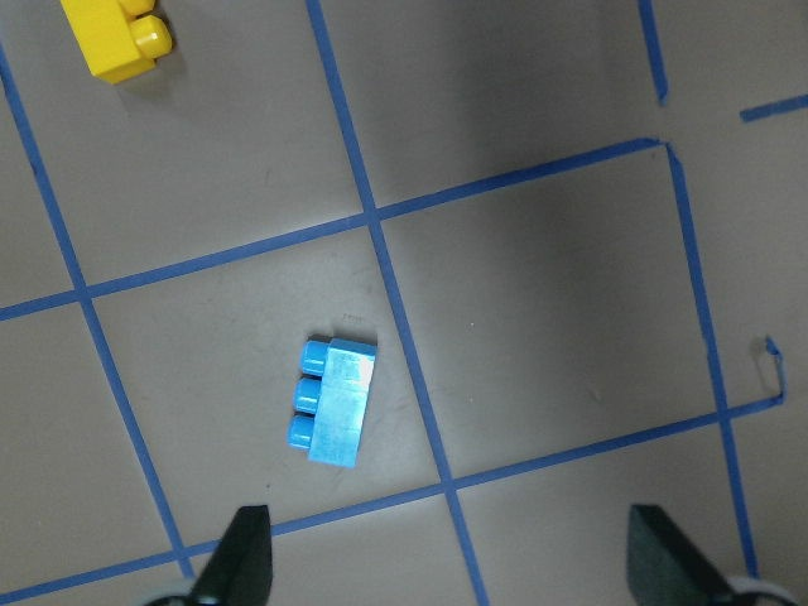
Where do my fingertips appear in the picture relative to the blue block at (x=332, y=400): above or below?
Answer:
below
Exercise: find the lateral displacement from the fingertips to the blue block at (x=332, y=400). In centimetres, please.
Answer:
left by 7.0 cm
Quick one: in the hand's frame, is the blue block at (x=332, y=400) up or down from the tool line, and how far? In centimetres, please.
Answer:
down by 4.7 cm
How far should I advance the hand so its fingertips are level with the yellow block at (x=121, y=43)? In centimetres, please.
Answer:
25.6 cm
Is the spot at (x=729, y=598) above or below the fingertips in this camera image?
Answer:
below
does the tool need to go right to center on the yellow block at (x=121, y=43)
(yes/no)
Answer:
no
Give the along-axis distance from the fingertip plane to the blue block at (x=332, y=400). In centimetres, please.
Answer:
28.7 cm
